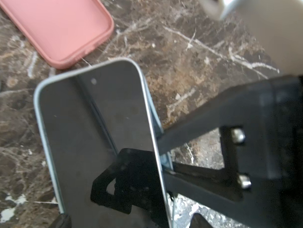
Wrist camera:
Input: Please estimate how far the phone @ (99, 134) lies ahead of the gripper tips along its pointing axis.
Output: 2.9 cm in the pointing direction.
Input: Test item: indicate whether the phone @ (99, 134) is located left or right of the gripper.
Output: The answer is left.
